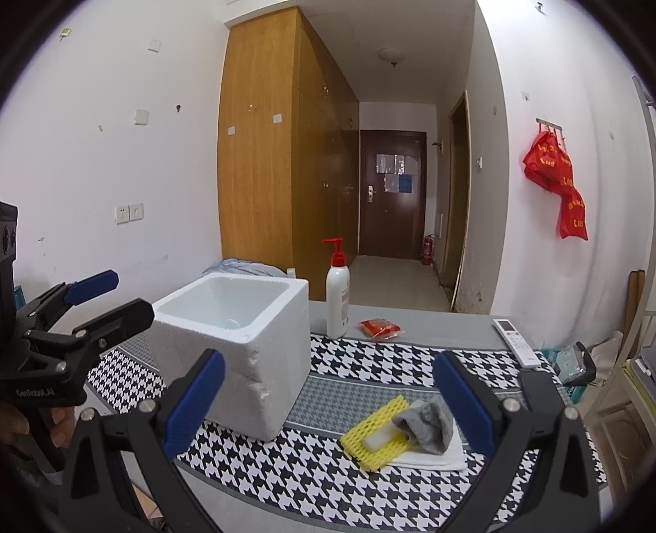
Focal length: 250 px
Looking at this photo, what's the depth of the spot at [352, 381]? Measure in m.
The photo places the spot at [352, 381] at a depth of 0.38 metres.
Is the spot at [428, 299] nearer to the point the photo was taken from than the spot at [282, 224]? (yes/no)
no
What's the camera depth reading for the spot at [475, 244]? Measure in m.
The camera sees the spot at [475, 244] at a depth of 1.62 metres.
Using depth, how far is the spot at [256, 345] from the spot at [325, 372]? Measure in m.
Taking depth into account, the spot at [256, 345] and the spot at [325, 372] are 0.22 metres apart.
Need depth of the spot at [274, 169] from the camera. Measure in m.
The estimated depth of the spot at [274, 169] from the camera is 1.45 metres.
